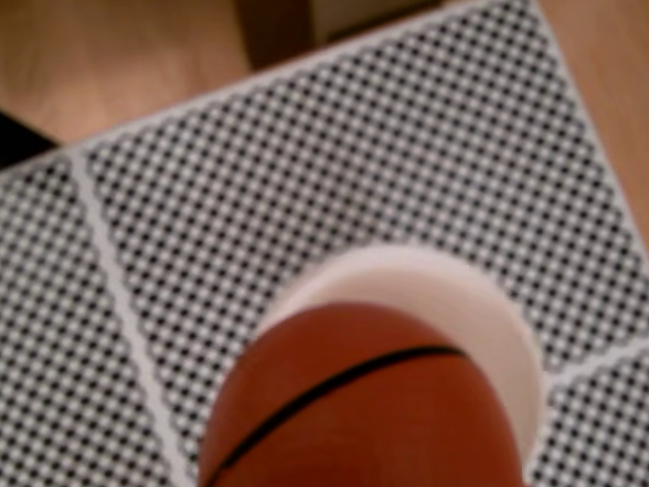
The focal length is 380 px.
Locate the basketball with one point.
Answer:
(361,425)

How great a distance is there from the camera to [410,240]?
0.216m

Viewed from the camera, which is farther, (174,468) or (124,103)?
(124,103)

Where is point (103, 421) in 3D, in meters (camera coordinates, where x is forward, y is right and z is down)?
(0.204, -0.119, 0.095)

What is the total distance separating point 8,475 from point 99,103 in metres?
0.729

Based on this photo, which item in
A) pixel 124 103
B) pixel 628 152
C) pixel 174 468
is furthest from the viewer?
pixel 124 103

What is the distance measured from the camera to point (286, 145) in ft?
0.715

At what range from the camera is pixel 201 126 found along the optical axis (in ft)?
0.714

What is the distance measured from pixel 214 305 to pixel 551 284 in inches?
7.45

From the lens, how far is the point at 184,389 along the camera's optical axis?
0.208 meters

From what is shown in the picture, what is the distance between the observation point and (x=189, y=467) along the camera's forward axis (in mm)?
203

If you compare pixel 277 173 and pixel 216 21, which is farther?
pixel 216 21

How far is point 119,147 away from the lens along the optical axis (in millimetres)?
215

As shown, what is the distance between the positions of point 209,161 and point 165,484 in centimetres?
17.6

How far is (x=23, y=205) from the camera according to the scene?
0.210 m

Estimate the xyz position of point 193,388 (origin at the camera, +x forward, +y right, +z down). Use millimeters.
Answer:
(207, -71, 79)

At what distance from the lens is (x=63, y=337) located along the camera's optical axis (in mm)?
207

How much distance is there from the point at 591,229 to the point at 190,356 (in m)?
0.237
